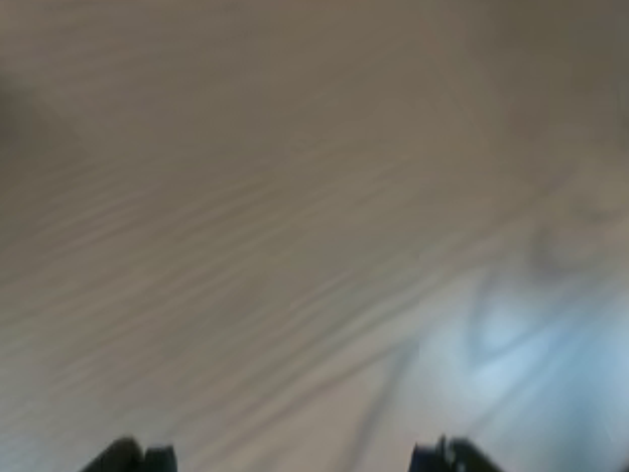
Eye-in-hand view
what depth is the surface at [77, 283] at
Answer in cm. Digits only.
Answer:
20.4
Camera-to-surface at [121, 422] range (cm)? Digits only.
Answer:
20.9
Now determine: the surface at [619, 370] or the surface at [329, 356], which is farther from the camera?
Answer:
surface at [619, 370]
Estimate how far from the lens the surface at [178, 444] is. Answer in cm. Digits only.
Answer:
22.2
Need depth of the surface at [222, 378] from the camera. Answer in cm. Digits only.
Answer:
23.8
